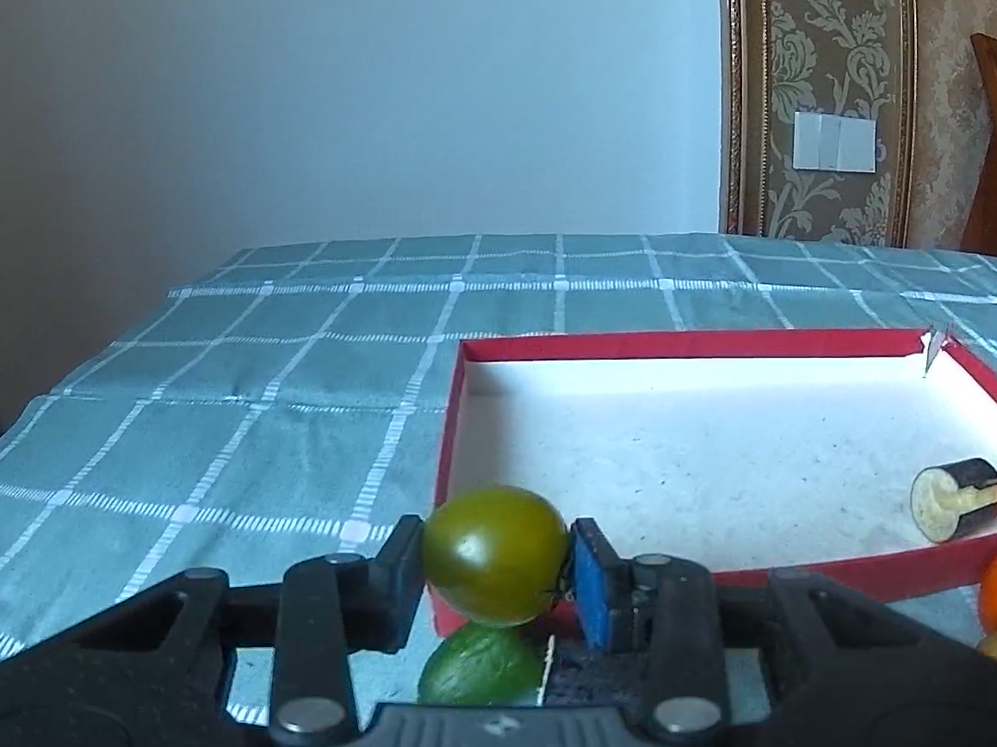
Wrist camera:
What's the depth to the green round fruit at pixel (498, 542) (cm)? about 13.0 centimetres
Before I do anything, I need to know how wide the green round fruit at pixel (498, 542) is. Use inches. about 1.2 inches
